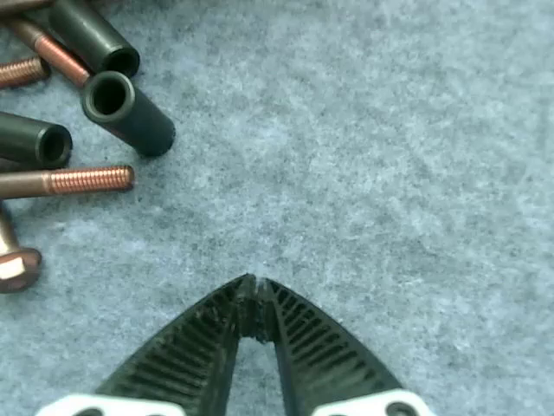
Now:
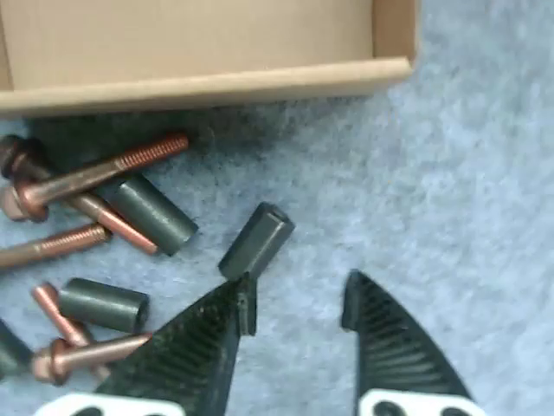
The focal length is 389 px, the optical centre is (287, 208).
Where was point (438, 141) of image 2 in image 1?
out of view
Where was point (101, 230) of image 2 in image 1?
[38, 62]
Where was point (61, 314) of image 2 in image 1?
out of view
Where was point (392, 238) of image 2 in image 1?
[353, 66]
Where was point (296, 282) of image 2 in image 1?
[244, 121]
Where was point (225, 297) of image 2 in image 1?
on the gripper
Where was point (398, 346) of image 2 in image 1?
on the gripper
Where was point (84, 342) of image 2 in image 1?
out of view
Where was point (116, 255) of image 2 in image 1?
[49, 98]
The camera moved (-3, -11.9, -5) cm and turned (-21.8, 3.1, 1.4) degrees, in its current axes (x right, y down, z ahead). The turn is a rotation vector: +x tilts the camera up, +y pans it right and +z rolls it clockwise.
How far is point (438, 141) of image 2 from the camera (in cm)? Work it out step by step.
Match in image 1: out of view, so can't triangulate
Depth by eye ~ 16.1 cm
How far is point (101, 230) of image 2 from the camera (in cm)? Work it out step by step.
Match in image 1: (38, 62)
Lens distortion: small
Without the rotation = (38, 62) rotated by (21.8, -3.1, -1.4) degrees = (-74, -150)
Shift in y = -150 - 230 = -380 px
Pixels from centre = -150 - 208 = -358 px
Depth = (focal length * move down - pixels from centre * move ahead) / shift = (389 * (-11.9) - (-358) * (-5)) / (-380) = (-4629.1 - 1790) / (-380) = -6419.1 / (-380) = 16.9 cm
